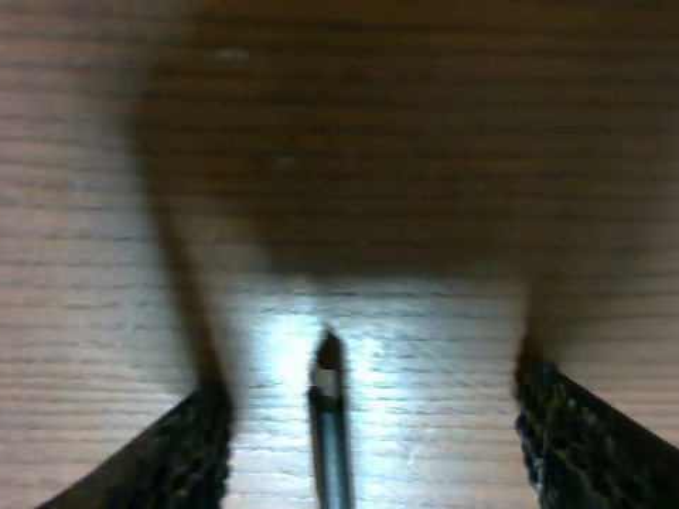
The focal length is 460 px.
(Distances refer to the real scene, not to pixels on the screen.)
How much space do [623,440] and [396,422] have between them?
0.04 meters

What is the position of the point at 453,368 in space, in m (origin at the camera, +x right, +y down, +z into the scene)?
(0.023, 0.023, 0.092)

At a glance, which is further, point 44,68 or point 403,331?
point 403,331

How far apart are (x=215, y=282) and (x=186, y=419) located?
26 millimetres

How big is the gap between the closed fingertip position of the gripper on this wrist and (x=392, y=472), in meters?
0.02

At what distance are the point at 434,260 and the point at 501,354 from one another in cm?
2.6

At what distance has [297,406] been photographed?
0.10m

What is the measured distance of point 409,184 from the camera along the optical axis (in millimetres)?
76

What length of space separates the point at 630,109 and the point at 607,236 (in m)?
0.02

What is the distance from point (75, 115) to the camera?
0.232 feet

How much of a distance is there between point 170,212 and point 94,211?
0.01 metres

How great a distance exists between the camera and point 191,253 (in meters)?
0.08

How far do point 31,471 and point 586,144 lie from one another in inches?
5.15

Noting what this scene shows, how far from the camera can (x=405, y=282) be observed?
83 millimetres

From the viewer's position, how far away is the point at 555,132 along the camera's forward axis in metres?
0.07

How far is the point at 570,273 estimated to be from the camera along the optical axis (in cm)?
8.2

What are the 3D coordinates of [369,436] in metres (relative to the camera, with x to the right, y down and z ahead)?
(0.007, 0.039, 0.099)

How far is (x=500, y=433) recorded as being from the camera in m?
0.10

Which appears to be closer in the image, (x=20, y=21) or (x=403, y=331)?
(x=20, y=21)

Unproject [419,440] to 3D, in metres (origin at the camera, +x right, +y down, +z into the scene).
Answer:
(0.018, 0.041, 0.100)

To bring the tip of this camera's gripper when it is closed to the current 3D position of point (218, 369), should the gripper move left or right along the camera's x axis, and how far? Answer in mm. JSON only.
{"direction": "left", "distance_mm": 27}

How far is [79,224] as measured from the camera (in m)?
0.08

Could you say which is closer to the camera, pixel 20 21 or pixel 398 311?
pixel 20 21

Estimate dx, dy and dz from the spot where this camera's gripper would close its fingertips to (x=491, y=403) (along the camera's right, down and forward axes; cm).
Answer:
(2.9, -0.3, 0.1)
